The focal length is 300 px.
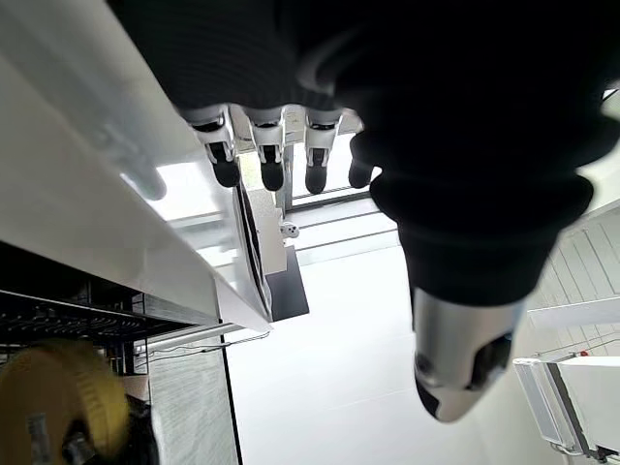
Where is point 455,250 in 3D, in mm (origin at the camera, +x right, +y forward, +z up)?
(27, 56, 0)

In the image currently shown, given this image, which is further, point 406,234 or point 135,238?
point 135,238

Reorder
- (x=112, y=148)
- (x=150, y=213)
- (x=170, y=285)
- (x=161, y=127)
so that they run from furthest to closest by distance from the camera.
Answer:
(x=170, y=285) > (x=161, y=127) > (x=150, y=213) > (x=112, y=148)

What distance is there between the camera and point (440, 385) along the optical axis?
0.079 metres

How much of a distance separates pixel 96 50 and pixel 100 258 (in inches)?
2.71

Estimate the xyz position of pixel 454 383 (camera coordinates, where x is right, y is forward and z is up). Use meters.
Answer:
(0.036, 0.076, -0.034)

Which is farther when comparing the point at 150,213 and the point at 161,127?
the point at 161,127

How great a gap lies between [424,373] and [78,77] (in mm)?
112

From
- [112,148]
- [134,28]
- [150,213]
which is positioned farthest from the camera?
[150,213]

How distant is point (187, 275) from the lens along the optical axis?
0.165 metres

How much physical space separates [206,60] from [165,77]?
14 mm

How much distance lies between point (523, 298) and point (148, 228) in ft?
0.377

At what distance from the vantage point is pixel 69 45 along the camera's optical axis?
0.069m

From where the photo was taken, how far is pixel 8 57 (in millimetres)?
47

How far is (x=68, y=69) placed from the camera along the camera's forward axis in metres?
0.064

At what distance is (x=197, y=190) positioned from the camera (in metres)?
0.174

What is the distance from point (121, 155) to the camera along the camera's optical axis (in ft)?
0.279

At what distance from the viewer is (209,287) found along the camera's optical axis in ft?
0.659

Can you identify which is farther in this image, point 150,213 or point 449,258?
point 150,213

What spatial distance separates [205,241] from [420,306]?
0.131 metres

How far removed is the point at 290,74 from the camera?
71 millimetres

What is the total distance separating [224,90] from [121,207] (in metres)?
0.048

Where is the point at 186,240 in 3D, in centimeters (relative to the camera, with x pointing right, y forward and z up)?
(-5.5, 13.0, 0.4)
